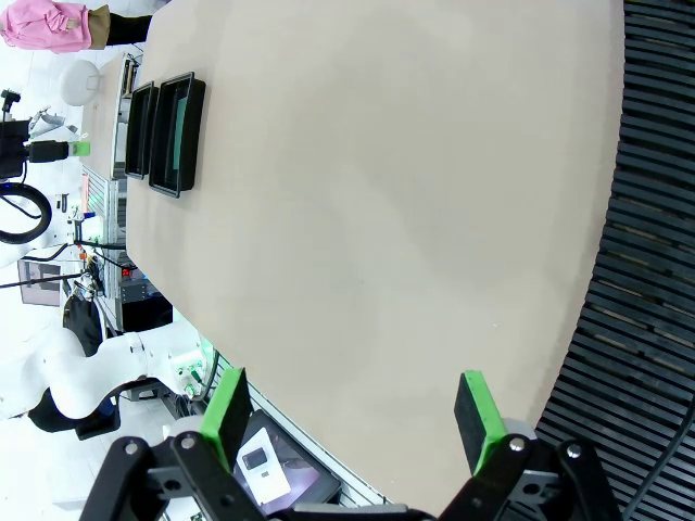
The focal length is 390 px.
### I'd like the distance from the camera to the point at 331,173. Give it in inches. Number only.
13.7

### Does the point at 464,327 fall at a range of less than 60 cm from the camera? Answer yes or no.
yes

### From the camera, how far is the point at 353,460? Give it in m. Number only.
0.370

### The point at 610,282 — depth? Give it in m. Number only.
0.180

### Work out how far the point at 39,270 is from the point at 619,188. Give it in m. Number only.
2.982

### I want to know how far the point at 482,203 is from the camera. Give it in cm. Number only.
25.3

